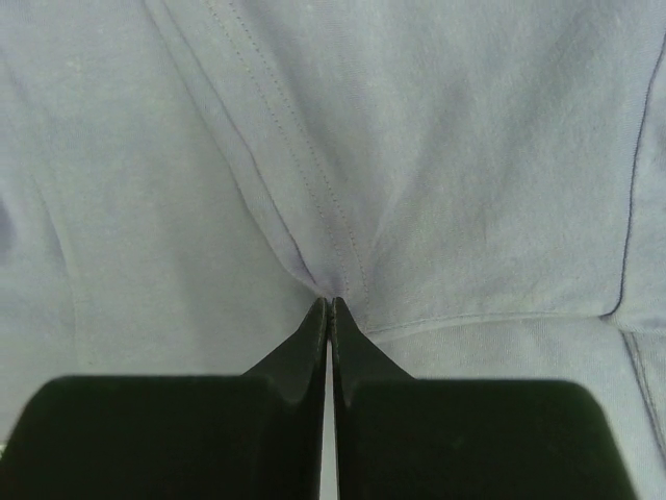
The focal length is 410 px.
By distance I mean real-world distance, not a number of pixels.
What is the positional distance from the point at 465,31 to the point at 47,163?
0.16 meters

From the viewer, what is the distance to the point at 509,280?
0.15 metres

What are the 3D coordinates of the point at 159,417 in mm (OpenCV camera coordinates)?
(-14, 13, 32)

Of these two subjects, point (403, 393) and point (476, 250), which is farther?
point (476, 250)

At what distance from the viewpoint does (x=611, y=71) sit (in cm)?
13.5

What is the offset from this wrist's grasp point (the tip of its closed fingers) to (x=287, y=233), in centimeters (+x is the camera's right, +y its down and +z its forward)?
(-1.6, -2.7, 0.5)

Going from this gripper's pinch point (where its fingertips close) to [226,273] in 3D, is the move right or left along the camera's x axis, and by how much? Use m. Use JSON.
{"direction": "left", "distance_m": 0.041}

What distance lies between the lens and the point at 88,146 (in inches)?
6.06

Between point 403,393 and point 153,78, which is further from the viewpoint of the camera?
point 153,78

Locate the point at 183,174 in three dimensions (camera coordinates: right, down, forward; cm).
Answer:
(-5.7, -3.0, 15.4)

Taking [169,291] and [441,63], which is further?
[169,291]

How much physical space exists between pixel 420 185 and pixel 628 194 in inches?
2.90

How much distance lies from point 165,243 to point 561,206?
0.15 meters

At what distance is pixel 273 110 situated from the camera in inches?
5.78

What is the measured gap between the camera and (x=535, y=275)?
150 millimetres

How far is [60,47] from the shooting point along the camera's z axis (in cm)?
14.7

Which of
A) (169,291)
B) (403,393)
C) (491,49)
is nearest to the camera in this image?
(403,393)

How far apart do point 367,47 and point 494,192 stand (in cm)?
6.7

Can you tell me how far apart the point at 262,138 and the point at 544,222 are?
0.347 feet

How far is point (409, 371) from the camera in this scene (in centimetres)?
16.5

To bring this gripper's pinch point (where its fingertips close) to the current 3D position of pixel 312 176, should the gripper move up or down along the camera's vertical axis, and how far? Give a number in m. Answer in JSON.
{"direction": "up", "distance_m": 0.048}

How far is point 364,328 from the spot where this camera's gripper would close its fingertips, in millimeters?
19

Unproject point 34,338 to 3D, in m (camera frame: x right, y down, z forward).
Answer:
(-0.127, 0.036, 0.172)

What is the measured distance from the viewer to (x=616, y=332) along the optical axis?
0.16 meters

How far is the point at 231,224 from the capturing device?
0.16m

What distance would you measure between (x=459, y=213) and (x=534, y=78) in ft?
0.17

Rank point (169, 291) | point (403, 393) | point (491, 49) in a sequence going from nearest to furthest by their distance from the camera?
point (403, 393) < point (491, 49) < point (169, 291)
